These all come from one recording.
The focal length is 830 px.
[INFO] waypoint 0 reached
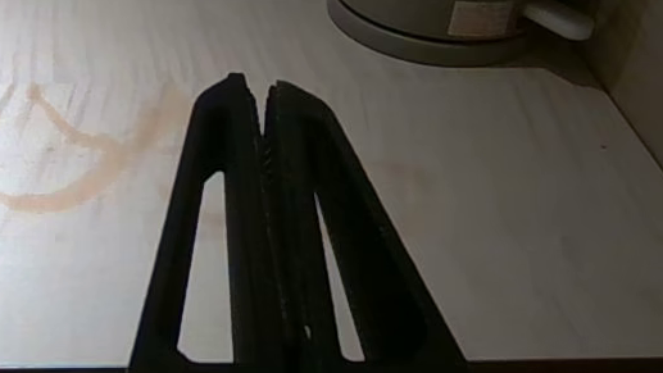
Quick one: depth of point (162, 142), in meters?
0.434 metres.
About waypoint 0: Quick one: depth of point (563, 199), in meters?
0.437 metres.
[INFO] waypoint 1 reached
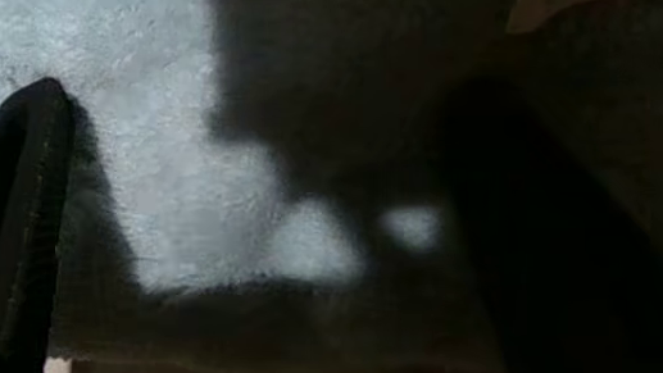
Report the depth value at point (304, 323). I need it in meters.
0.113 metres.
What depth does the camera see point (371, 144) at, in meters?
0.106 metres.
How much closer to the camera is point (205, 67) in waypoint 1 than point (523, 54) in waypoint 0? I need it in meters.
0.433 metres.
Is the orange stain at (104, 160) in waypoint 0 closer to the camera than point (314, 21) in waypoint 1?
Nope.
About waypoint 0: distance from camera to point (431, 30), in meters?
0.500 metres.
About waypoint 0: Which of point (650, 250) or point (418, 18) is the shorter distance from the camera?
Point (650, 250).
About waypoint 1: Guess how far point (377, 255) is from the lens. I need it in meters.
0.112 metres.
